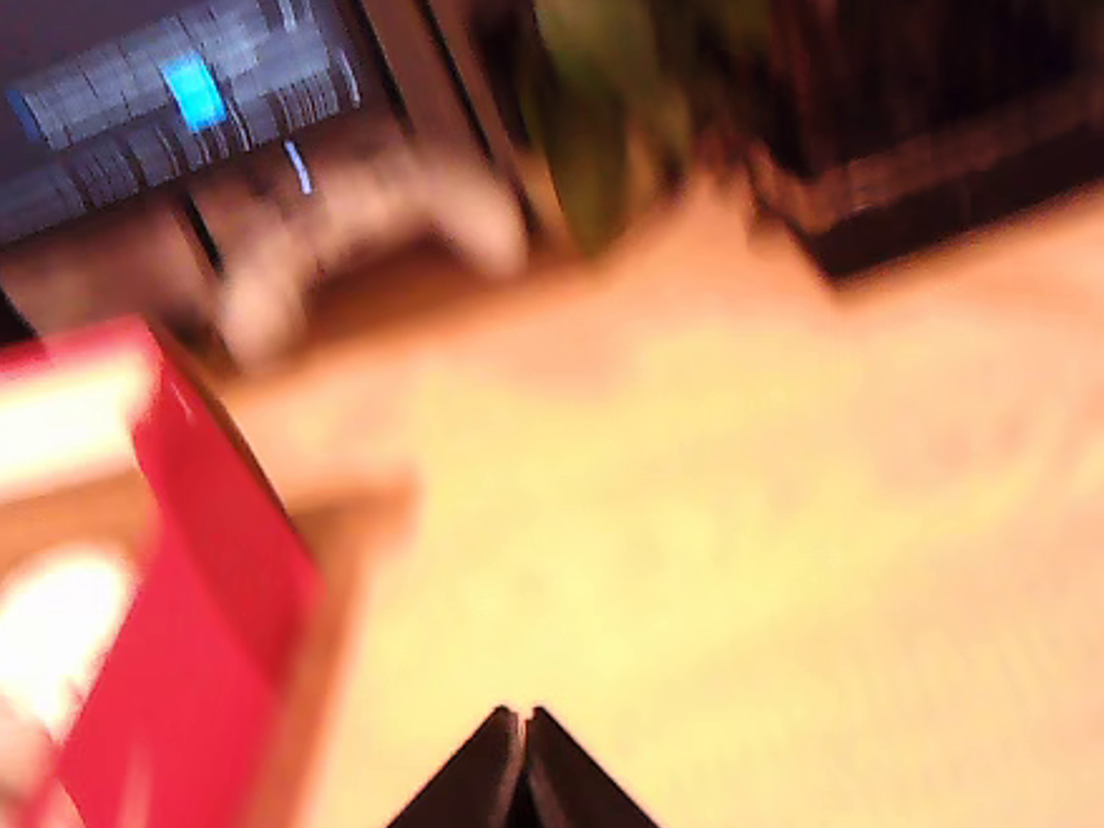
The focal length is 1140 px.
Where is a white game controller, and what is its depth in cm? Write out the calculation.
Position in the image: (363, 205)
Edges: (225, 274), (495, 179)
Span in the image = √((495 - 225)² + (274 - 179)²) = 286 px
Real span ≈ 13.9 cm
Depth = focal length · real span / span in the image = 1140 · 13.9 / 286 = 55.4 cm
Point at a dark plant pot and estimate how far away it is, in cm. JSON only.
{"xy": [886, 205], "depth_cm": 39.4}
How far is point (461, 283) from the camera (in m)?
0.55
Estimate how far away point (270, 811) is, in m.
0.34
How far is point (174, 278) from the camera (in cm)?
63.8
